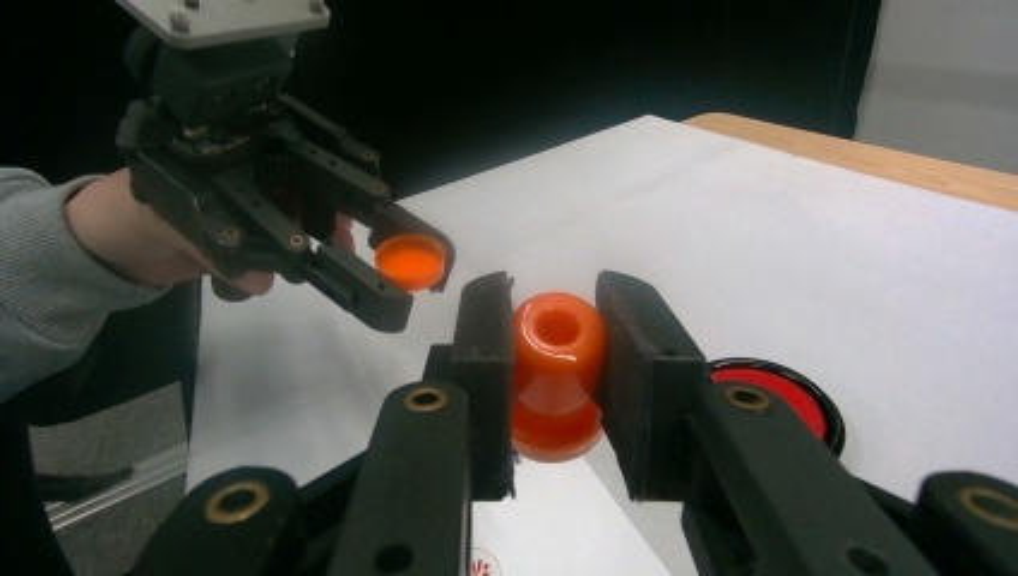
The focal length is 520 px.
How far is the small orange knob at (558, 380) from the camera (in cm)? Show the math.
Physical span: about 3.1 cm
Edges: (557, 460), (561, 294)
Span in pixels = sqrt((561 - 557)^2 + (460 - 294)^2) = 166 px
Depth = focal length * physical span / span in pixels = 520 * 3.1 / 166 = 9.7 cm
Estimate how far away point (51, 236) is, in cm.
22.4
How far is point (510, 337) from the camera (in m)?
0.081
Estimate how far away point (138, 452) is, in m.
1.239
